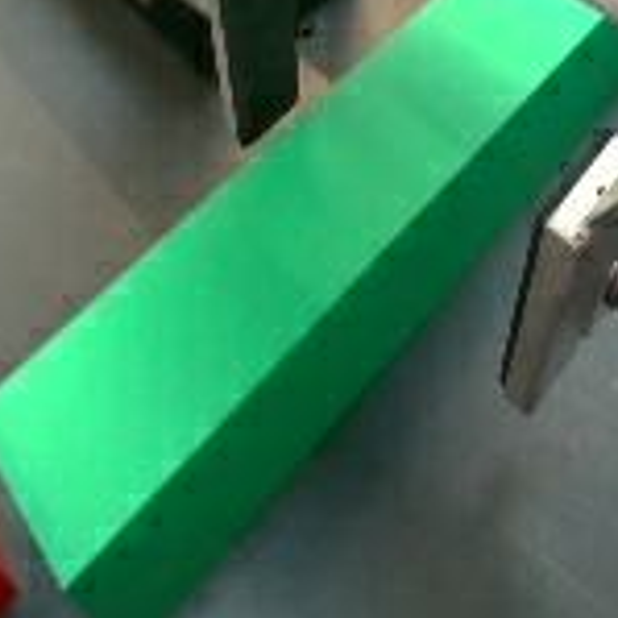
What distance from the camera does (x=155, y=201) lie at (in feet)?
0.667

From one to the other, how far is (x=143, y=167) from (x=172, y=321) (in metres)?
0.085

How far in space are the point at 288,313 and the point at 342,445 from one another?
0.125 feet

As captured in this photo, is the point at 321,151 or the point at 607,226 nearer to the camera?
the point at 607,226

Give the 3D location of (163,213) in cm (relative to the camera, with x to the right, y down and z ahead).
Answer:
(-4.4, -2.1, 20.1)

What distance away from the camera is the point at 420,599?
0.142 m

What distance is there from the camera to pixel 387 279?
0.149 m

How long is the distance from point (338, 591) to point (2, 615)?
7.7 cm

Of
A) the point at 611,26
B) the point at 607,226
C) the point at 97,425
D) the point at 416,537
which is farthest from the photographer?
the point at 611,26

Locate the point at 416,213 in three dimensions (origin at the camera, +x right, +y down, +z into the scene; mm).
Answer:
(24, -16, 145)

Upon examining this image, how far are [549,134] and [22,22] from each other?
190 millimetres

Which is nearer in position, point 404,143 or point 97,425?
point 97,425

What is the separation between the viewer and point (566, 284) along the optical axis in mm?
115

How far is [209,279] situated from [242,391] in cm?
2.3

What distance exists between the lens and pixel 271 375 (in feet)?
0.429

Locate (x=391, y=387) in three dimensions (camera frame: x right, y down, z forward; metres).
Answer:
(0.022, 0.016, 0.168)

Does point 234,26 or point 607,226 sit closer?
point 607,226

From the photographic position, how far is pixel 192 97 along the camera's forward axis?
223 millimetres

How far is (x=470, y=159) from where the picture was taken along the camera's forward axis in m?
0.151

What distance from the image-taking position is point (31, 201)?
20.7cm

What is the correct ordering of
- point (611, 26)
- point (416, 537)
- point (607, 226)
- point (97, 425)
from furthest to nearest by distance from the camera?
point (611, 26) → point (416, 537) → point (97, 425) → point (607, 226)

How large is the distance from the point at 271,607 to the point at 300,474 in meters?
0.025

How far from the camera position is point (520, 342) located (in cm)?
13.4
